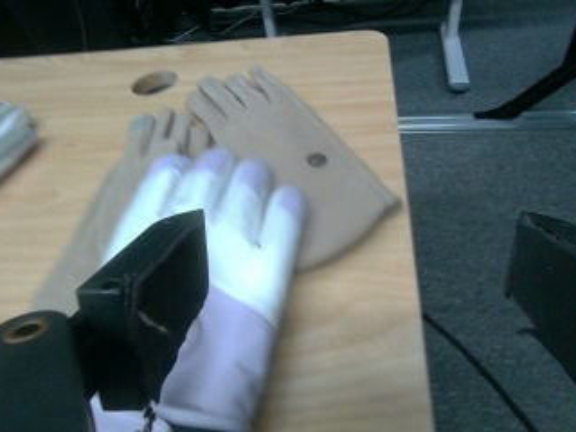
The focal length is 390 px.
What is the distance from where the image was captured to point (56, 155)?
1.203 feet

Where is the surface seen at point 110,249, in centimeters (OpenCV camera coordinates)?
(-9.7, 1.8, 22.4)

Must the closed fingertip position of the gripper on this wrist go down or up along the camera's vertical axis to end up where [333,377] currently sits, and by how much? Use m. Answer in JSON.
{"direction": "down", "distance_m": 0.075}

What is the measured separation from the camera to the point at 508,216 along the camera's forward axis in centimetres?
94.9

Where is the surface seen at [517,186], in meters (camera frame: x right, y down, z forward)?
(0.621, -0.080, 1.009)

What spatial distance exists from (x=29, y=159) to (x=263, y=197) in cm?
25.0

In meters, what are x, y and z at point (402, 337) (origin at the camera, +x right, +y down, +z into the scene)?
(0.061, 0.064, 0.202)

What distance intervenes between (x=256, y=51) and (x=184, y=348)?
14.15 inches

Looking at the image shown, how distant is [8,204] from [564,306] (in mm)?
381

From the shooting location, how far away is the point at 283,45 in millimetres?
445

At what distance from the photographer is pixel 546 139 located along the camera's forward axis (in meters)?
1.104

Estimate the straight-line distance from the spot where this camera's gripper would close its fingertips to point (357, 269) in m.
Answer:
0.128

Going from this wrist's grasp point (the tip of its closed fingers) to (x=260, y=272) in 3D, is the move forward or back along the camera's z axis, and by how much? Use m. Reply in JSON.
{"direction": "forward", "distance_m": 0.096}

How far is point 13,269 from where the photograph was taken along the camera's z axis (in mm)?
282

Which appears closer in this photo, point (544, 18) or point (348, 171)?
point (348, 171)

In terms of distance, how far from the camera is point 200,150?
31.8 cm

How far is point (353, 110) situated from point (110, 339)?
31.1 cm

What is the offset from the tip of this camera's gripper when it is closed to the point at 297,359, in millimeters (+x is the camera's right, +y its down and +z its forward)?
(-12, 68, 93)

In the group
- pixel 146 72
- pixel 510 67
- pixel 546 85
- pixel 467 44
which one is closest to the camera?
pixel 146 72

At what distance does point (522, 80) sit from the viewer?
1.309 m

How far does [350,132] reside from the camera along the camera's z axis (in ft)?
1.059

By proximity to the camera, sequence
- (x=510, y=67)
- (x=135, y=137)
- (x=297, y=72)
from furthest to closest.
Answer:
(x=510, y=67) → (x=297, y=72) → (x=135, y=137)

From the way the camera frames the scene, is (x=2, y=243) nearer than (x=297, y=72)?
Yes

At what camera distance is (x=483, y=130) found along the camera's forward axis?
1.173m

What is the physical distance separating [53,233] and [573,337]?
32.2 centimetres

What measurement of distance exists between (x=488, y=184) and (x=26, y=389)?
1.143 metres

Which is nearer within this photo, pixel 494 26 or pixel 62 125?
pixel 62 125
